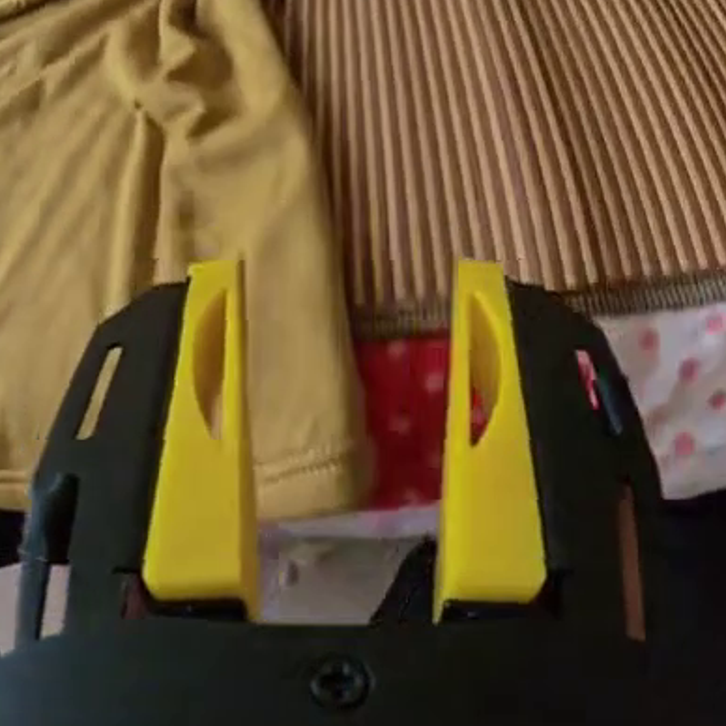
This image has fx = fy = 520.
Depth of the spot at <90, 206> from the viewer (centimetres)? 27.6 centimetres
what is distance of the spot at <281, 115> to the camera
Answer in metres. 0.259 metres
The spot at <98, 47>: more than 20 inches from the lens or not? no
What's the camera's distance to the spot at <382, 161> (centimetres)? 26.2 centimetres
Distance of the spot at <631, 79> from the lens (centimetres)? 24.0 centimetres
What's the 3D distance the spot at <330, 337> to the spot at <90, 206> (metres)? 0.174 metres
